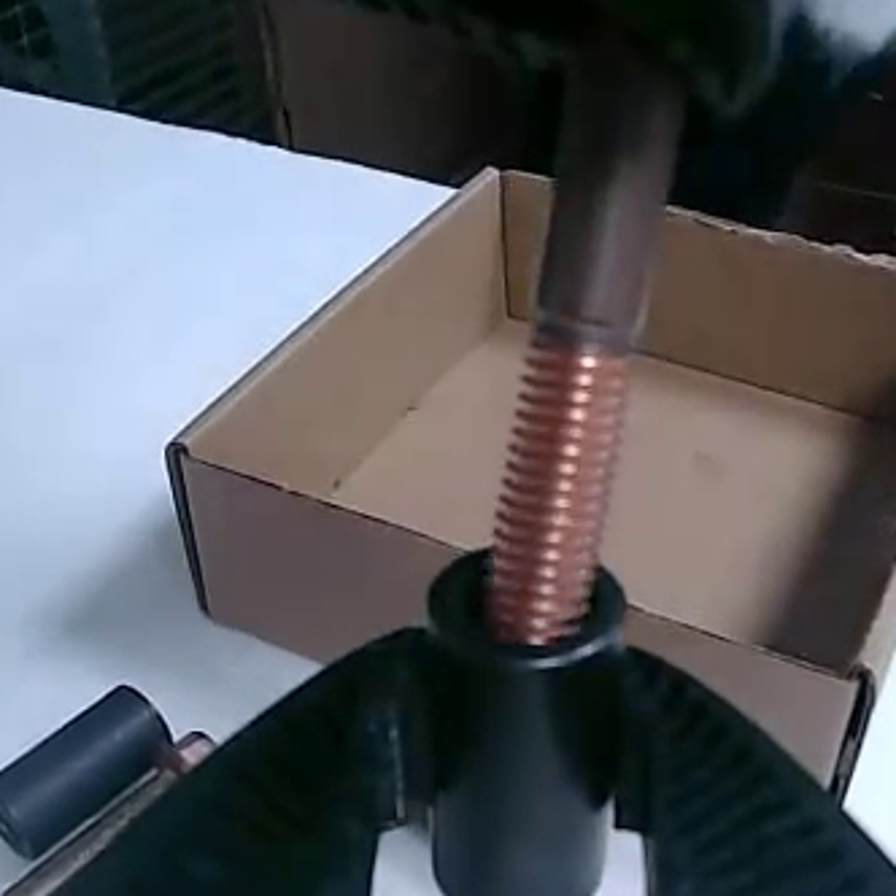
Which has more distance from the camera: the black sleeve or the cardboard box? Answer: The cardboard box
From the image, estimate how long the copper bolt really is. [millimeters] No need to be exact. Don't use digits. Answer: Fifty-six millimetres
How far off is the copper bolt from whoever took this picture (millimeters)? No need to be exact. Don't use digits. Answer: One hundred seventeen millimetres
